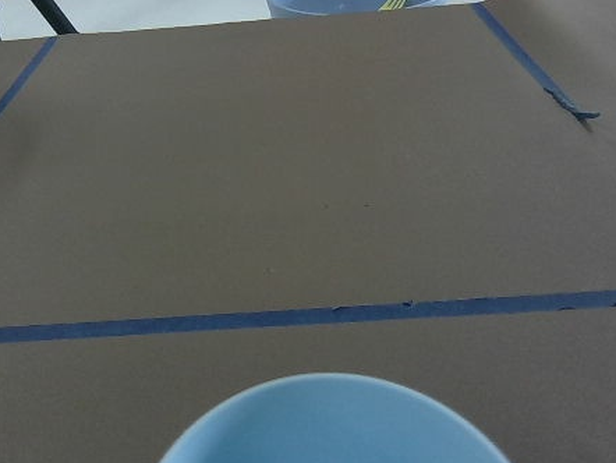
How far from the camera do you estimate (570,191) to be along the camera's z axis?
35.5 centimetres

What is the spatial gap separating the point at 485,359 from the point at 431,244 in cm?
7.4

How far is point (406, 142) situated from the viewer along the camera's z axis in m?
0.405

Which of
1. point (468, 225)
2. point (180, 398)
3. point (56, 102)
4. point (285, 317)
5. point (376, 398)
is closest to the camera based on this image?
point (376, 398)

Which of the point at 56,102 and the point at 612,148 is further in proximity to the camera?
the point at 56,102

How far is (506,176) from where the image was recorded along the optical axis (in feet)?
1.212

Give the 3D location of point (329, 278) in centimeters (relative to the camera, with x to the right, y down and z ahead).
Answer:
(1.0, 2.2, 30.8)

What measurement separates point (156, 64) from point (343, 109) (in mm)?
182

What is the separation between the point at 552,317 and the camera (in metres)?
0.281

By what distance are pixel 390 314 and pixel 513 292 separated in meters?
0.056

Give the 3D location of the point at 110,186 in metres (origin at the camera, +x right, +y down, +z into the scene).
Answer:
(-0.118, -0.027, 0.381)

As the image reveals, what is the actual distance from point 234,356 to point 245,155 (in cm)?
16.5

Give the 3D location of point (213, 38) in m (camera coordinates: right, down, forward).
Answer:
(-0.085, -0.174, 0.575)

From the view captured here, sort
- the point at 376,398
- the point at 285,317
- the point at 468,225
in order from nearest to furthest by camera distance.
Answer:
the point at 376,398 → the point at 285,317 → the point at 468,225

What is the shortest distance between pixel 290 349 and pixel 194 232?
99 mm

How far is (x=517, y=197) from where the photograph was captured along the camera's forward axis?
0.353 metres

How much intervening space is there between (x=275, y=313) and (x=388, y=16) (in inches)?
15.40

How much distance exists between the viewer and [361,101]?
45.5 centimetres

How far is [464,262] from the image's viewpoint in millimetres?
312

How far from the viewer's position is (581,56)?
495 mm

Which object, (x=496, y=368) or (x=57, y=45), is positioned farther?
(x=57, y=45)

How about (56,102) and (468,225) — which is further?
(56,102)

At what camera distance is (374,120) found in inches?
16.96
